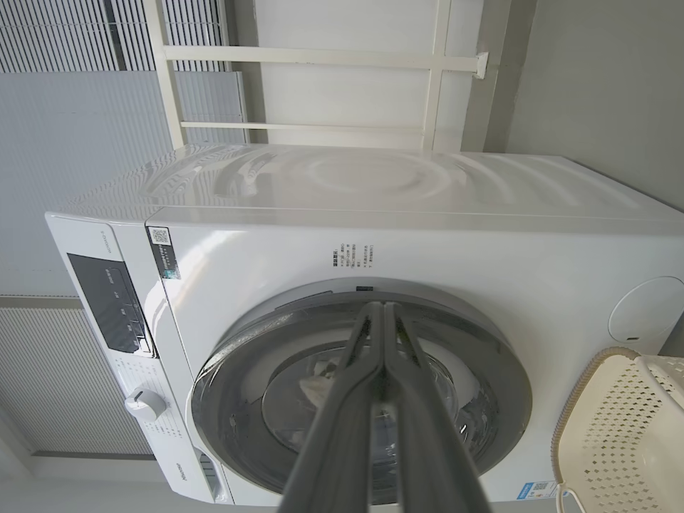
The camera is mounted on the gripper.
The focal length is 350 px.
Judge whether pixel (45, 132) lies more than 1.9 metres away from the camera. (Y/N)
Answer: N
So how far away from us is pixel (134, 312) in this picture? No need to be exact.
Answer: 0.44 metres
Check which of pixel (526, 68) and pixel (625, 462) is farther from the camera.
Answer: pixel (526, 68)
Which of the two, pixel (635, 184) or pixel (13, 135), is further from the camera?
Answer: pixel (13, 135)
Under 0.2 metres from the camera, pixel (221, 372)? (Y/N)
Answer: N
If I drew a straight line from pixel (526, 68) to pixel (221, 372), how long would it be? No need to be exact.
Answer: 1.00 metres
